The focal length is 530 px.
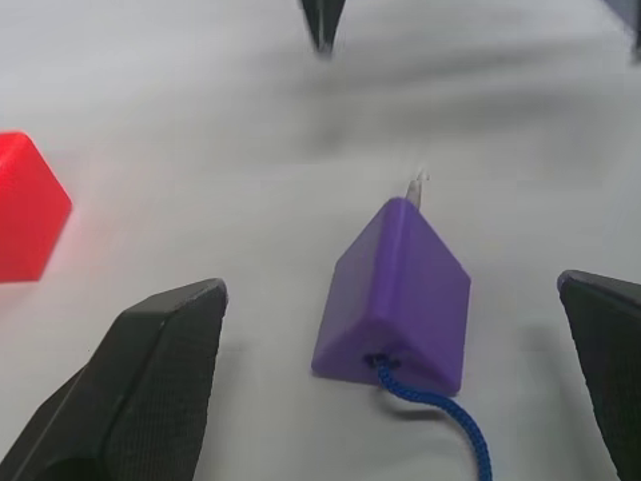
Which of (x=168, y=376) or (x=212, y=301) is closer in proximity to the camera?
(x=168, y=376)

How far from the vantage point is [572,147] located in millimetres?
149

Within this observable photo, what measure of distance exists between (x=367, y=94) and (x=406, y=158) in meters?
0.04

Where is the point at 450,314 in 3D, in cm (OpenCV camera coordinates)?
(2.6, 1.5, 10.6)

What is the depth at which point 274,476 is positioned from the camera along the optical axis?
100 millimetres

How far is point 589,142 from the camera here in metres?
0.15

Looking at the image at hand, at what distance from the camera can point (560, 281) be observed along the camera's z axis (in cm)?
10.3

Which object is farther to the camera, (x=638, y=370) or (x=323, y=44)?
(x=323, y=44)

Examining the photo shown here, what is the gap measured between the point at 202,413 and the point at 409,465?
4.0 centimetres

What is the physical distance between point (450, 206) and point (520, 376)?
5.0 centimetres

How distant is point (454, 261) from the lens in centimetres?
11.0

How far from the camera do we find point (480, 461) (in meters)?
0.10

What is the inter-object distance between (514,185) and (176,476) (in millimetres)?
110

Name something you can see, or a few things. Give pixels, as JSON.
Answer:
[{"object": "limp dark-blue lace", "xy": [485, 474]}]

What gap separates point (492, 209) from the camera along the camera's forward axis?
0.14 m

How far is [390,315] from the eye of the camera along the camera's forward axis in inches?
3.56

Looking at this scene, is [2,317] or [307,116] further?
[307,116]

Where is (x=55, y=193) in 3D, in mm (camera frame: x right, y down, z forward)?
(-74, -13, 151)
